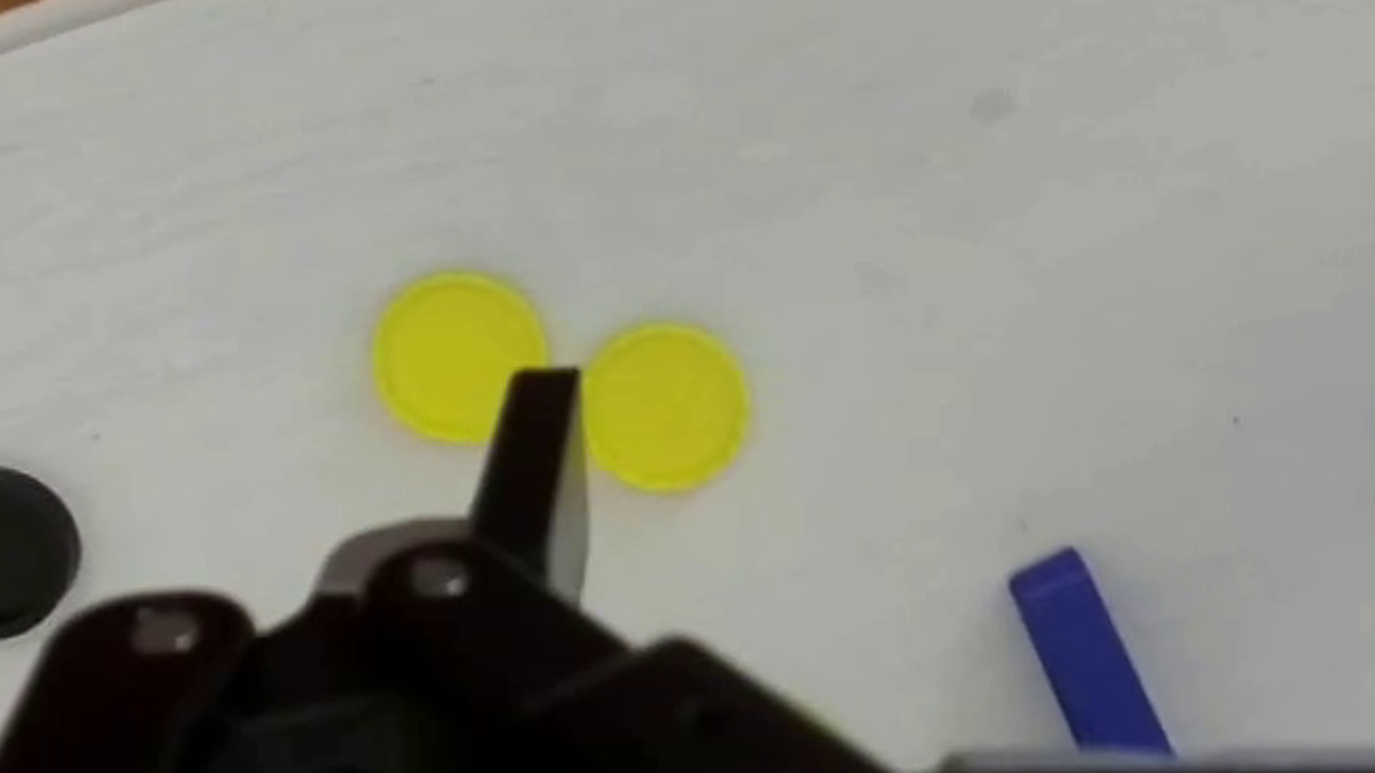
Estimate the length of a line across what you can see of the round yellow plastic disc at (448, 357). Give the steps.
Real size ≈ 3.2 cm
Opposite edges: (400, 420), (506, 283)
Apparent size = √((506 - 400)² + (420 - 283)²) = 173 px
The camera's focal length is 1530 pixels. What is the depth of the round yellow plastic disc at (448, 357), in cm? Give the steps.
Distance = focal length × real size / apparent size = 1530 × 3.2 / 173 = 28.3 cm
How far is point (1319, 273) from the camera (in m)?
0.287
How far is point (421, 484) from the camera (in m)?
0.286
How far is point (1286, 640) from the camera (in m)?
0.302
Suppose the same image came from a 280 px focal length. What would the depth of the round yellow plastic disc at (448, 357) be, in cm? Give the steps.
Distance = focal length × real size / apparent size = 280 × 3.2 / 173 = 5.2 cm
